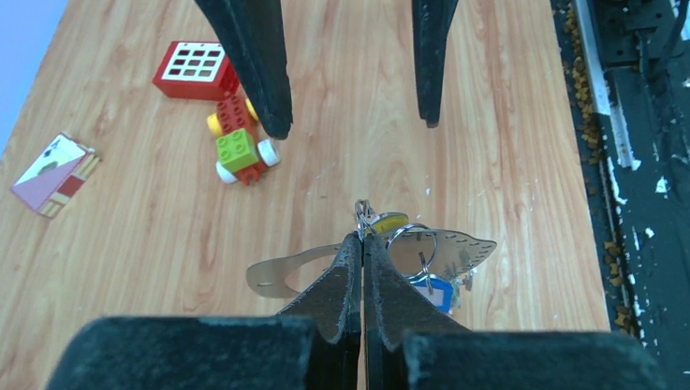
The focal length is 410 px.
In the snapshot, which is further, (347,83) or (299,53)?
(299,53)

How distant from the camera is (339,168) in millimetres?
416

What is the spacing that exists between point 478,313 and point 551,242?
8.7 cm

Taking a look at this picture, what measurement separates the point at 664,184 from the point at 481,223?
155 millimetres

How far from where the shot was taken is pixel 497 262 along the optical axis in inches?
13.35

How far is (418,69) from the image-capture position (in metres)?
0.11

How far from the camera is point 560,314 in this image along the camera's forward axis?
0.31 meters

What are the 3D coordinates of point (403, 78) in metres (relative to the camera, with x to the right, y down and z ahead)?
(0.065, -0.128, 0.439)

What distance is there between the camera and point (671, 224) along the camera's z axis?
0.31 meters

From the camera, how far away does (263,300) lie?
1.260 feet

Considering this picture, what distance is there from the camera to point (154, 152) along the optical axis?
1.614 ft

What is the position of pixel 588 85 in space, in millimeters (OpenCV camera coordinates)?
(244, -110, 389)

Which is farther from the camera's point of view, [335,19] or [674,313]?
[335,19]

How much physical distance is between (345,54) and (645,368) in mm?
478

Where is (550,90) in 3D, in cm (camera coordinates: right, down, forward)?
(20.2, -10.4, 38.7)

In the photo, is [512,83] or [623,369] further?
[512,83]

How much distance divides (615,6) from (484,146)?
20.3 centimetres

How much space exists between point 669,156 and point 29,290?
2.153ft

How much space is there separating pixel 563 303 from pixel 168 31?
1.925ft

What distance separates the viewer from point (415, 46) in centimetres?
10.9

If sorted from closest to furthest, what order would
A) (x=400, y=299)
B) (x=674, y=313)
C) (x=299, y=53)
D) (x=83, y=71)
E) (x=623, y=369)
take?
1. (x=623, y=369)
2. (x=400, y=299)
3. (x=674, y=313)
4. (x=299, y=53)
5. (x=83, y=71)

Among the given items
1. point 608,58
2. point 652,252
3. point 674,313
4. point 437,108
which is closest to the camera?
point 437,108

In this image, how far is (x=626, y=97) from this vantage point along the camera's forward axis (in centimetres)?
36.3
